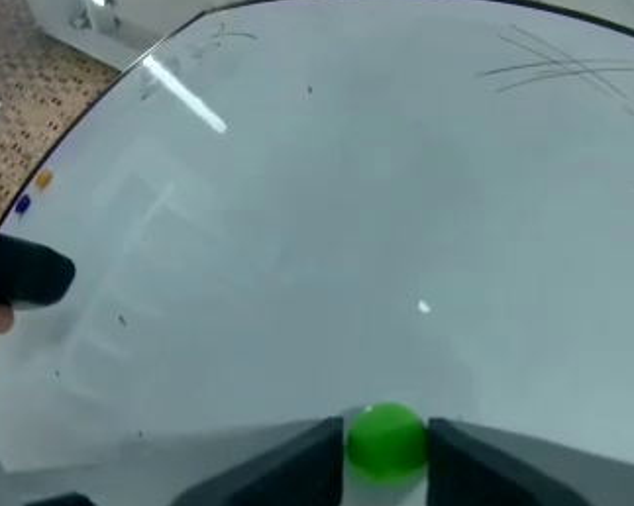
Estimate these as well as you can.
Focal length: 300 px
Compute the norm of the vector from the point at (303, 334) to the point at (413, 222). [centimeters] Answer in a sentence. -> I get 7.6 centimeters.
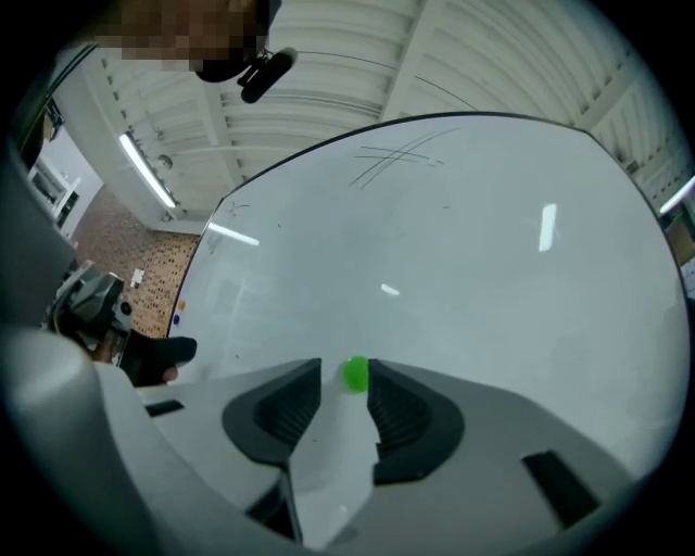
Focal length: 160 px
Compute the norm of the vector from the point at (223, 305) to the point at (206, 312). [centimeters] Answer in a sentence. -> I get 6.5 centimeters.
